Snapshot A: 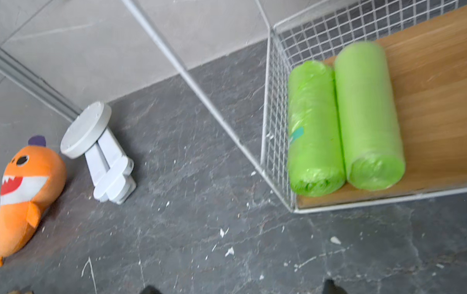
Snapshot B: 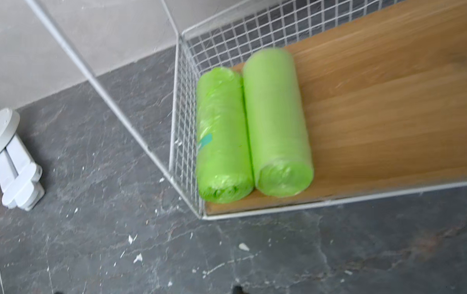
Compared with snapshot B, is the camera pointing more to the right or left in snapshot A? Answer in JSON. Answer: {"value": "left"}
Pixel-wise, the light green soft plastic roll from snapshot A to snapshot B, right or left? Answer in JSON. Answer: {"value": "left"}
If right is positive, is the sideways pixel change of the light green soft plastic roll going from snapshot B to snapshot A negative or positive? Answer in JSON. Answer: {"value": "positive"}
